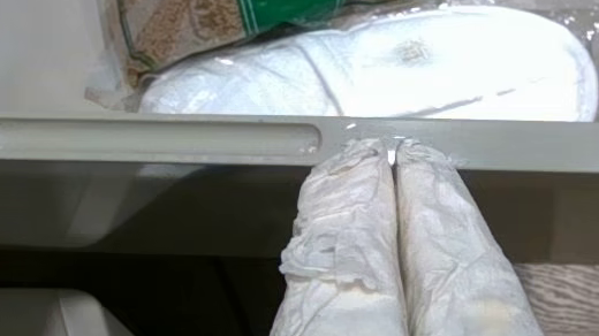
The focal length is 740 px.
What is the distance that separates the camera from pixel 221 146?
0.864 ft

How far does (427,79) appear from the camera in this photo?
0.376 m

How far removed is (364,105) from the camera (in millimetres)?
373

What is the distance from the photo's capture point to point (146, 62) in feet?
1.361

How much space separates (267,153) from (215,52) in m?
0.154

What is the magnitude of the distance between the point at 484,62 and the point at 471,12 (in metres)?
0.029

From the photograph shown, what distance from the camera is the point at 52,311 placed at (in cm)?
58.2

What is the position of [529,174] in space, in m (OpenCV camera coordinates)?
(0.080, 0.002, 0.252)

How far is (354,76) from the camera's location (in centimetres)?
37.8

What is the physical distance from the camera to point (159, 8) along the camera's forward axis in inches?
16.01

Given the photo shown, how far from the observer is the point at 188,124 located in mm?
267

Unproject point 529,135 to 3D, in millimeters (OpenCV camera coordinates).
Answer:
(79, -11, 252)

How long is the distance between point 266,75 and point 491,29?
0.384 ft

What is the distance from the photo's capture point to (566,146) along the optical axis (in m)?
0.250

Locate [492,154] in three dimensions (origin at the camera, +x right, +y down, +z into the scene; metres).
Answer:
(0.067, -0.004, 0.251)
